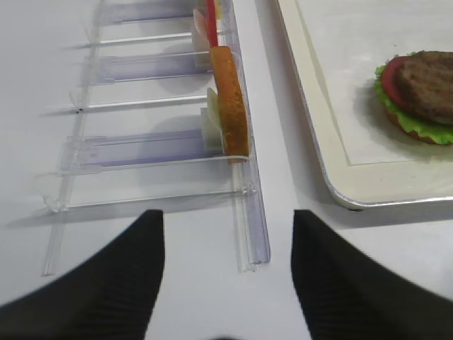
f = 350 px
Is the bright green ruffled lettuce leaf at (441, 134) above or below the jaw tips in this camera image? Above.
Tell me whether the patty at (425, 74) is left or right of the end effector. Right.
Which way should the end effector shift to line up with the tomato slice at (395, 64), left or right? Right.
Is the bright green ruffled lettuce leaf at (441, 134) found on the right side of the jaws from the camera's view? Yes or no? Yes.
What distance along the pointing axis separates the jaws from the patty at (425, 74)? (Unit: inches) About 10 in.
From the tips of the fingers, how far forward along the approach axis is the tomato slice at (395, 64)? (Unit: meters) About 0.28 m.
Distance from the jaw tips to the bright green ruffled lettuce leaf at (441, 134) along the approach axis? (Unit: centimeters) About 22 cm.
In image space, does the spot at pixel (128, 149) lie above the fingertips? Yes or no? Yes.
